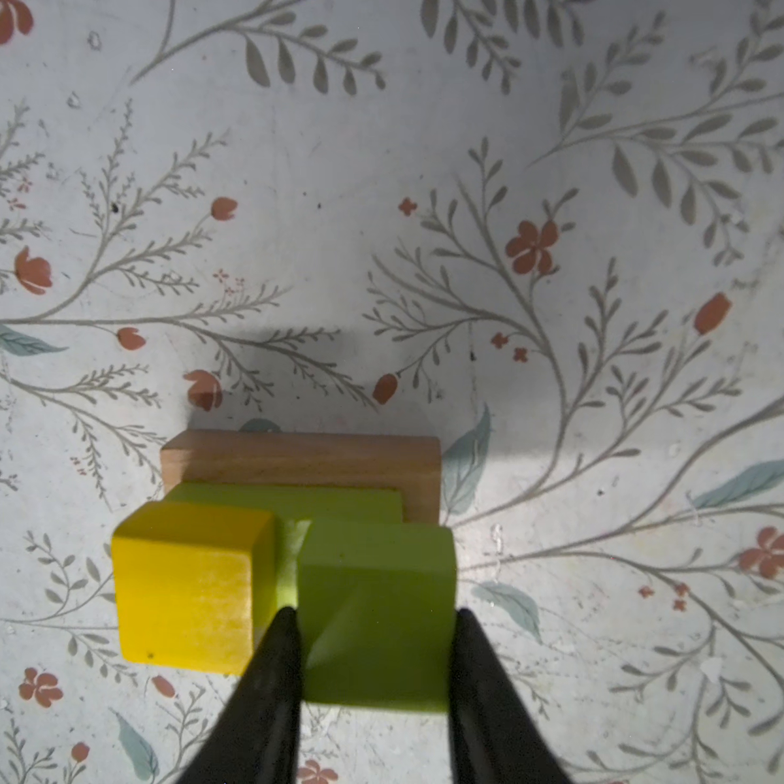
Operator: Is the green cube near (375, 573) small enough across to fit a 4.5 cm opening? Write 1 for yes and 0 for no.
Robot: 1
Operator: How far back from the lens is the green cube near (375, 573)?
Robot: Roughly 8.1 cm
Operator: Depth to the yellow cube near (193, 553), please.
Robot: Roughly 8.8 cm
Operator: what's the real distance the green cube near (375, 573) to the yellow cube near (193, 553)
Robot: Roughly 3.7 cm
